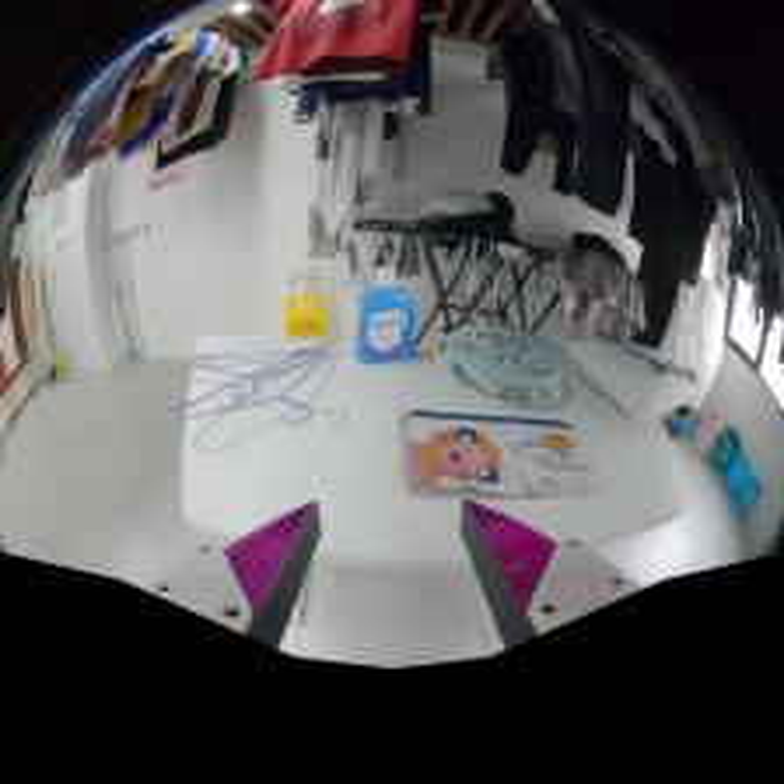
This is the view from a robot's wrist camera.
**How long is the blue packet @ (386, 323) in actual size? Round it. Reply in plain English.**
Estimated 22 centimeters.

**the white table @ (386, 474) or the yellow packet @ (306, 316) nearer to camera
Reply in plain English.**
It's the white table.

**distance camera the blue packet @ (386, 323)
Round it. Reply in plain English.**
Maybe 71 centimeters.

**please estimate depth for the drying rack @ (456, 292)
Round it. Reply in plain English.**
It's roughly 174 centimeters from the lens.

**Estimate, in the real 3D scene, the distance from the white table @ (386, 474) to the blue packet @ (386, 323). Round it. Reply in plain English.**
They're about 38 centimeters apart.

